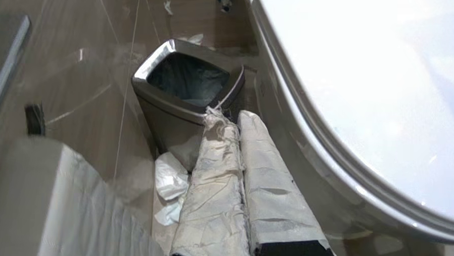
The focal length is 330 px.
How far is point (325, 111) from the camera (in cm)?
44.4
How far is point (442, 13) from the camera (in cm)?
49.7
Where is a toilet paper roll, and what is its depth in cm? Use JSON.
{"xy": [53, 234], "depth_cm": 23.3}
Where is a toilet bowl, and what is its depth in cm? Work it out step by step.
Location: (188, 79)
Edges: (152, 133), (221, 54)
Size in pixels = sqrt((221 - 152)**2 + (133 - 54)**2) = 105 px
True size ~ 25.7 cm
Depth = focal length * true size / size in pixels = 330 * 25.7 / 105 = 80.8 cm
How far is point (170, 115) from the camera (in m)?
0.710
